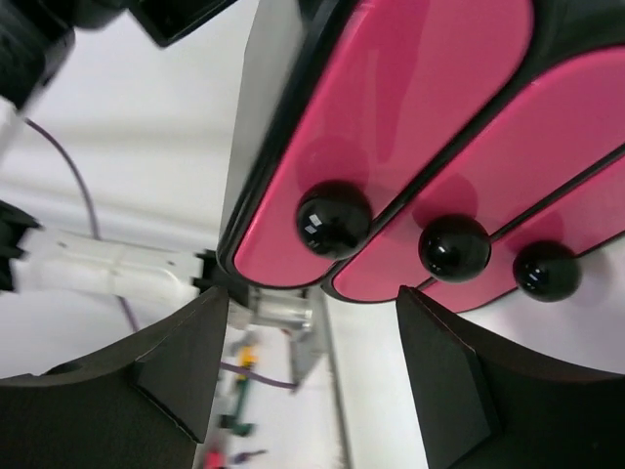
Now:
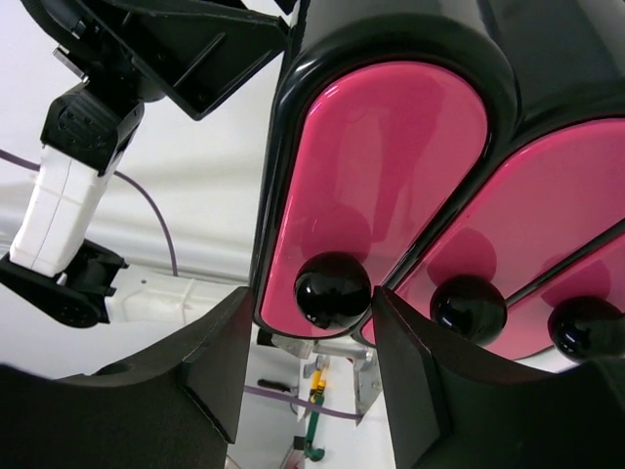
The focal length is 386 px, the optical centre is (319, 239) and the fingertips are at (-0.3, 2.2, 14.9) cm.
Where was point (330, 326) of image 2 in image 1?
[327, 254]
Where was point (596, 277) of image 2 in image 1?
[552, 225]
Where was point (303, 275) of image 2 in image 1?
[309, 201]
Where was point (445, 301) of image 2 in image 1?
[435, 238]
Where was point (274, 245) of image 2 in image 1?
[272, 176]
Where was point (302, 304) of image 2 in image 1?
[304, 231]
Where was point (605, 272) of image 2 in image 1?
[560, 221]
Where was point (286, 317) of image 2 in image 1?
[264, 261]
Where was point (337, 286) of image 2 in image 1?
[342, 215]
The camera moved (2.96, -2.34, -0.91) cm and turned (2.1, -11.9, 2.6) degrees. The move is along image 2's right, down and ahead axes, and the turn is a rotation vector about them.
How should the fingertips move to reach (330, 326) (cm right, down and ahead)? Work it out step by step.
In image 1: (327, 254)
Lens distortion: small
With the camera's turn undone = (327, 254) rotated by (-2.1, 11.9, -2.6) degrees = (410, 267)
Shift in x = 410 - 330 = 80 px
Pixels from centre = 410 - 319 = 91 px
Depth = (focal length * move right - pixels from centre * move ahead) / shift = (386 * 2.96 - 91 * (-0.91)) / 80 = (1142.56 - (-82.81)) / 80 = 1225.37 / 80 = 15.3 cm
Right of the camera = (x - centre x) * depth / focal length = (330 - 319) * 15.3 / 386 = 0.4 cm
Down from the camera = (y - centre y) * depth / focal length = (326 - 239) * 15.3 / 386 = 3.4 cm
Offset = (right, down, depth) - fingertips = (0.4, 3.4, 15.3) - (-0.3, 2.2, 14.9) = (0.7, 1.2, 0.4) cm
Between the fingers? maybe
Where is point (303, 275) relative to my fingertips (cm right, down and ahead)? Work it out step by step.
In image 1: (309, 201)
Lens distortion: small
With the camera's turn undone = (309, 201) rotated by (-2.1, 11.9, -2.6) degrees = (388, 213)
Shift in x = 388 - 303 = 85 px
Pixels from centre = 388 - 319 = 69 px
Depth = (focal length * move right - pixels from centre * move ahead) / shift = (386 * 2.96 - 69 * (-0.91)) / 85 = (1142.56 - (-62.79)) / 85 = 1205.35 / 85 = 14.2 cm
Right of the camera = (x - centre x) * depth / focal length = (303 - 319) * 14.2 / 386 = -0.6 cm
Down from the camera = (y - centre y) * depth / focal length = (275 - 239) * 14.2 / 386 = 1.3 cm
Offset = (right, down, depth) - fingertips = (-0.6, 1.3, 14.2) - (-0.3, 2.2, 14.9) = (-0.3, -0.9, -0.7) cm
Between the fingers? maybe
